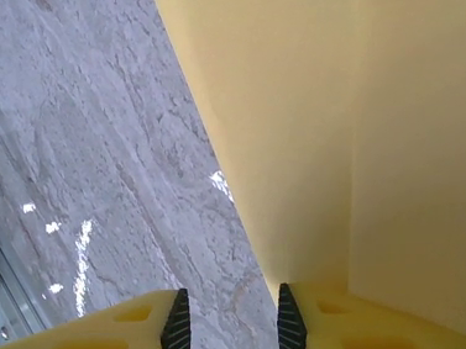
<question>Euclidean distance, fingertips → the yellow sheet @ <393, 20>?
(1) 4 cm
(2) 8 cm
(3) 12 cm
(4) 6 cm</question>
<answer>(4) 6 cm</answer>
